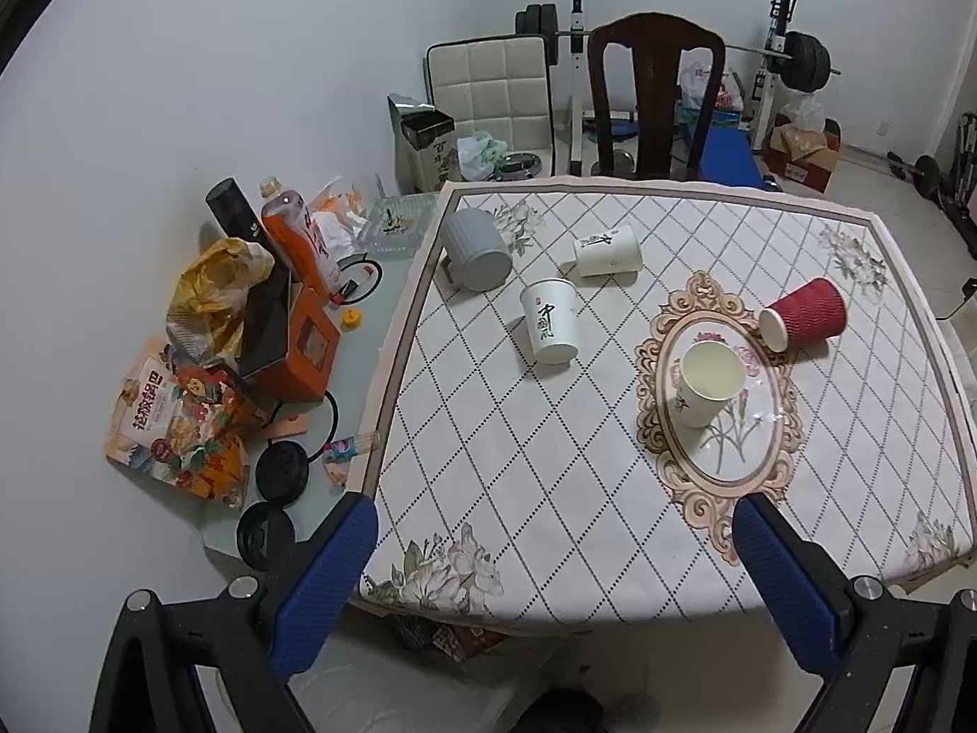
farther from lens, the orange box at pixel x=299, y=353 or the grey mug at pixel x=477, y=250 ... grey mug
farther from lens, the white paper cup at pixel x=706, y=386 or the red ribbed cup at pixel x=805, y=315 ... red ribbed cup
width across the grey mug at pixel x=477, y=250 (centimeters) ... 8.4
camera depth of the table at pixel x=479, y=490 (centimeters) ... 48.2
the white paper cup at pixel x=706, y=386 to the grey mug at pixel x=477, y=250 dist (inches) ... 14.0
